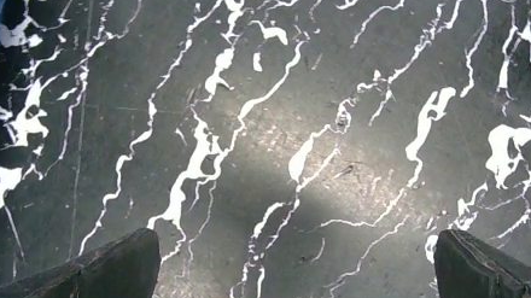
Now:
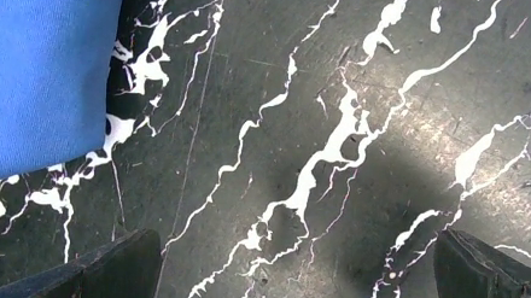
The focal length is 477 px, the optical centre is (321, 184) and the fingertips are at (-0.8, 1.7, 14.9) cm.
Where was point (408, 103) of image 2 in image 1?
[246, 125]
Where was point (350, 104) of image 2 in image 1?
[202, 132]
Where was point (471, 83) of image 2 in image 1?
[290, 105]
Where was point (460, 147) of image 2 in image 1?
[290, 153]
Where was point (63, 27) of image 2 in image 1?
out of view
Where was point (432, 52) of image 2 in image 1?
[258, 86]
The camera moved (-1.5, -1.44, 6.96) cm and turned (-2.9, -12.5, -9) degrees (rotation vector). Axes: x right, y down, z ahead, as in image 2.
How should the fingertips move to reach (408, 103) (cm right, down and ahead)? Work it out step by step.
Same point in image 1: (246, 125)
Lens distortion: small
Without the rotation = (246, 125) rotated by (2.9, 12.5, 9) degrees = (362, 98)
Disparity in x = 362 − 408 = -46 px
Pixels from centre = 362 − 321 = 41 px
Depth = (focal length × move right − pixels from centre × move ahead) ÷ disparity = (477 × (-1.5) − 41 × 6.96) ÷ (-46) = (-715.5 − 285.36) ÷ (-46) = -1000.86 ÷ (-46) = 21.8 cm
Right of the camera = (x − centre x) × depth ÷ focal length = (408 − 321) × 21.8 ÷ 477 = 4.0 cm
Down from the camera = (y − centre y) × depth ÷ focal length = (103 − 184) × 21.8 ÷ 477 = -3.7 cm
From the fingertips = (right, down, depth) − fingertips = (4.0, -3.7, 21.8) − (-0.8, 1.7, 14.9) = (4.8, -5.4, 6.9) cm
Is that point where the fingertips would close? no
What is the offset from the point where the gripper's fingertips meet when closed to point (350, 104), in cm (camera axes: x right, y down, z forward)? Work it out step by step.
Same point in image 1: (202, 132)
Lens distortion: small
Without the rotation = (202, 132) rotated by (2.9, 12.5, 9) degrees = (319, 100)
Disparity in x = 319 − 350 = -31 px
Pixels from centre = 319 − 321 = -2 px
Depth = (focal length × move right − pixels from centre × move ahead) ÷ disparity = (477 × (-1.5) − (-2) × 6.96) ÷ (-31) = (-715.5 − (-13.92)) ÷ (-31) = -701.58 ÷ (-31) = 22.6 cm
Right of the camera = (x − centre x) × depth ÷ focal length = (350 − 321) × 22.6 ÷ 477 = 1.4 cm
Down from the camera = (y − centre y) × depth ÷ focal length = (104 − 184) × 22.6 ÷ 477 = -3.8 cm
From the fingertips = (right, down, depth) − fingertips = (1.4, -3.8, 22.6) − (-0.8, 1.7, 14.9) = (2.2, -5.5, 7.7) cm
Is that point where the fingertips would close? no
